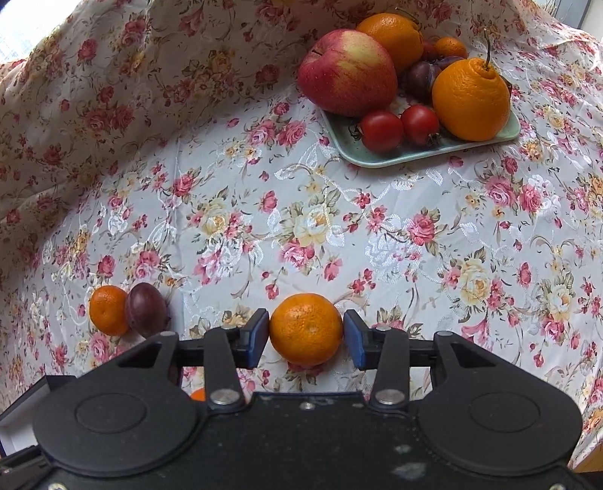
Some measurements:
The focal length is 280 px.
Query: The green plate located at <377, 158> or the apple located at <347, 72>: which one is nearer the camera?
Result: the apple
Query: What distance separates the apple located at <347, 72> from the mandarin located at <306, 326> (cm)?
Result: 16.1 cm
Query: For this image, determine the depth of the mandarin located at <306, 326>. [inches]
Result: 5.6 in
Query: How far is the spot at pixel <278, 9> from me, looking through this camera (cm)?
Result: 17.7 cm
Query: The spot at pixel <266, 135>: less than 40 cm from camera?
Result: yes
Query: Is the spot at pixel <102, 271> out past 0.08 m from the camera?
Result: yes
